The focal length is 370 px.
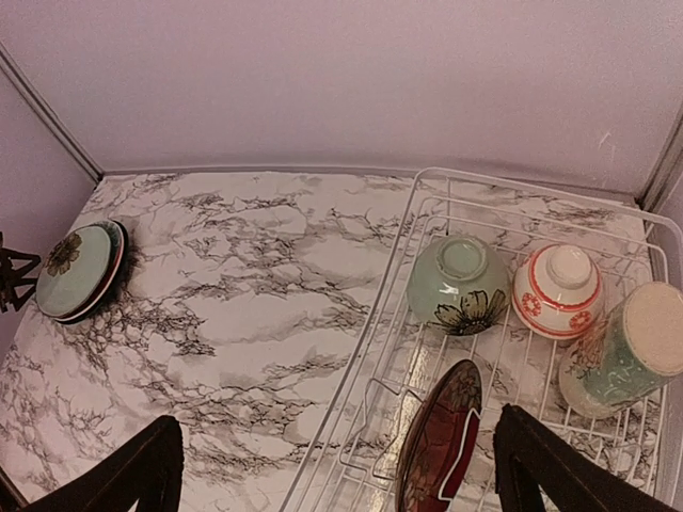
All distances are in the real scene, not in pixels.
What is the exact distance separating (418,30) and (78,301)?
2.151 ft

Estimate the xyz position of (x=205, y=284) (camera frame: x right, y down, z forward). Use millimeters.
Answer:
(-187, 45, 520)

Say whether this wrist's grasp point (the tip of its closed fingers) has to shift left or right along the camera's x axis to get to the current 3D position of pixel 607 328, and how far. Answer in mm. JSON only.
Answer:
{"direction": "right", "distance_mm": 213}

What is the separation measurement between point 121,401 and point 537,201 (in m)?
0.66

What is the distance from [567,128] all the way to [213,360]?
1.824 ft

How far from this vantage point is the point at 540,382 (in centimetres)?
33.7

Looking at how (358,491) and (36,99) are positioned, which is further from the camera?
(36,99)

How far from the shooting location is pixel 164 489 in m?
0.08

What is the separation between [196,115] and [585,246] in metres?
0.64

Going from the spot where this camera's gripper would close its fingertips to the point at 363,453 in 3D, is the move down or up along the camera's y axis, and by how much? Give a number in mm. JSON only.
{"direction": "down", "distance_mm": 158}

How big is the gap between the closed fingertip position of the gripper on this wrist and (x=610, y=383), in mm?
257

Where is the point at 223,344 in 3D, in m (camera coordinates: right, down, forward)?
(-0.142, 0.119, 0.459)

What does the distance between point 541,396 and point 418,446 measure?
0.680 feet

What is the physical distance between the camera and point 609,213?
1.361 ft

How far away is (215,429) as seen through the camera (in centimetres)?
39.7

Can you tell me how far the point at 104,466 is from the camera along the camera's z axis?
63 mm

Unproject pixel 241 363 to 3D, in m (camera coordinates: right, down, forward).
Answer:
(-0.113, 0.137, 0.438)

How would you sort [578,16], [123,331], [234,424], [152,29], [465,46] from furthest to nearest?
[123,331]
[152,29]
[234,424]
[465,46]
[578,16]

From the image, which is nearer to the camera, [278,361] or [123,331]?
[278,361]

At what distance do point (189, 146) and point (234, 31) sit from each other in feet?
0.97

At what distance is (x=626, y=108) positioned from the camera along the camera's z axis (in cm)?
33.3

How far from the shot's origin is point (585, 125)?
382mm

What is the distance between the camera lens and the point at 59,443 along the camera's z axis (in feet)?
1.39

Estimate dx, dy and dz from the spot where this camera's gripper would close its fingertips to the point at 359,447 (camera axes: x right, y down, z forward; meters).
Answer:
(0.027, 0.153, 0.259)

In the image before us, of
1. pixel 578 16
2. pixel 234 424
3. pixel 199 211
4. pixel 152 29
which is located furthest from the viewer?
pixel 199 211

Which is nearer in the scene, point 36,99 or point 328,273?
point 328,273

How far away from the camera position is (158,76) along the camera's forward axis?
0.52 m
